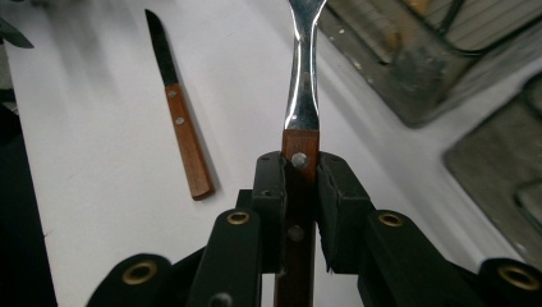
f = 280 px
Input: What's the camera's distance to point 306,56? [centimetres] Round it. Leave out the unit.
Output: 10
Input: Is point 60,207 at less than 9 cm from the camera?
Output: No
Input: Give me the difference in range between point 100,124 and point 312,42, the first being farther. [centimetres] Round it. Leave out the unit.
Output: 14
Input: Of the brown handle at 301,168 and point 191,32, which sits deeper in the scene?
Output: point 191,32
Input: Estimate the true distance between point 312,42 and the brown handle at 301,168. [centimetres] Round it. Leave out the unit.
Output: 4
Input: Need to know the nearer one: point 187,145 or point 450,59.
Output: point 450,59
